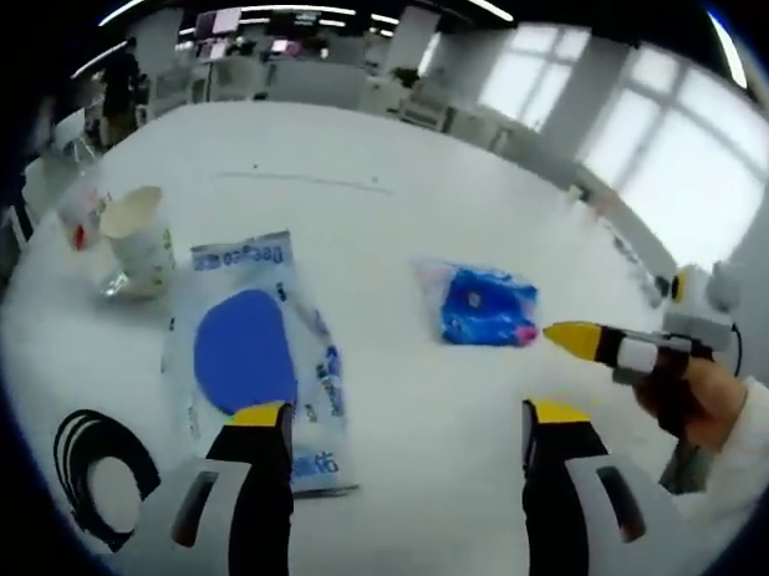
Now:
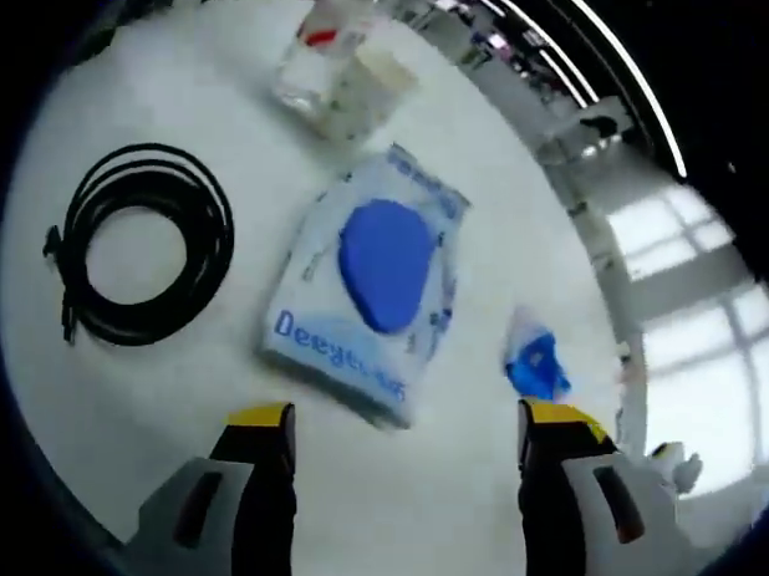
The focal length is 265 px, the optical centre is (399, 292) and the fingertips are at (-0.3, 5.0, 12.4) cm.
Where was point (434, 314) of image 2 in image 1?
[320, 365]
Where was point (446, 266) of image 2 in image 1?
[302, 311]
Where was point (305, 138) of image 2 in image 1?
[136, 312]
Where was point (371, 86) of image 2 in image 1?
[126, 242]
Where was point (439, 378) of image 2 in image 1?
[366, 411]
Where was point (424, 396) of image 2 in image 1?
[359, 443]
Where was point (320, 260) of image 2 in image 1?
[196, 411]
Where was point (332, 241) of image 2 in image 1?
[195, 387]
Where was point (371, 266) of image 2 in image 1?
[234, 380]
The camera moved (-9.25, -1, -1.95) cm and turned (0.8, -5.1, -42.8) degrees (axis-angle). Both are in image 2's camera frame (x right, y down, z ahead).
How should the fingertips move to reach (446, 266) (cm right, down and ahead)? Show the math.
Match in image 1: (302, 311)
Lens distortion: small
Corrected for the turn = (302, 311) rotated by (-0.8, 5.1, 42.8) degrees = (337, 253)
Disparity in x = 337 - 446 = -109 px
Pixels from centre = 337 - 399 = -62 px
Depth = (focal length * move right - pixels from centre * move ahead) / disparity = (265 * (-9.25) - (-62) * (-1.95)) / (-109) = (-2451.25 - 120.9) / (-109) = -2572.15 / (-109) = 23.6 cm
Right of the camera = (x - centre x) * depth / focal length = (446 - 399) * 23.6 / 265 = 4.2 cm
Down from the camera = (y - centre y) * depth / focal length = (266 - 292) * 23.6 / 265 = -2.3 cm
From the fingertips = (right, down, depth) - fingertips = (4.2, -2.3, 23.6) - (-0.3, 5.0, 12.4) = (4.5, -7.3, 11.2) cm
Would closing now pinch that exact spot? no
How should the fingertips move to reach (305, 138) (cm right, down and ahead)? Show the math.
Match in image 1: (136, 312)
Lens distortion: too large to triangulate
Depth: about 18.5 cm
Right of the camera: about -7.9 cm
Down from the camera: about -12.9 cm
From the fingertips = (right, down, depth) - fingertips = (-7.9, -12.9, 18.5) - (-0.3, 5.0, 12.4) = (-7.6, -17.9, 6.1) cm
Would closing now pinch that exact spot? no
